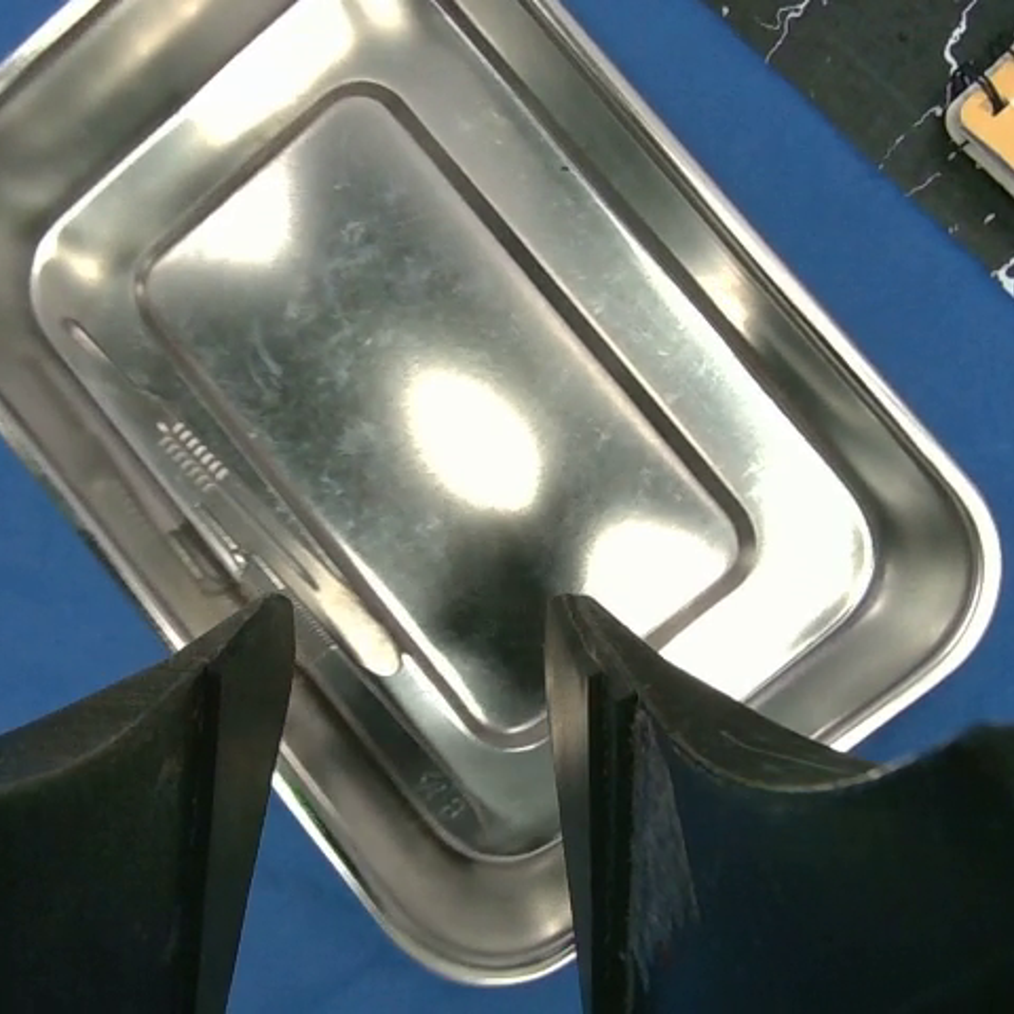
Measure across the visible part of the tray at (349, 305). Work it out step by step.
Real span ≈ 15.7 cm
Edges: (150, 616), (708, 184)
Span in pixels = sqrt((708 - 150)^2 + (616 - 184)^2) = 706 px
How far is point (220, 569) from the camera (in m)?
0.231
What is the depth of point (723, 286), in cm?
19.9
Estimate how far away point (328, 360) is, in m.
0.229
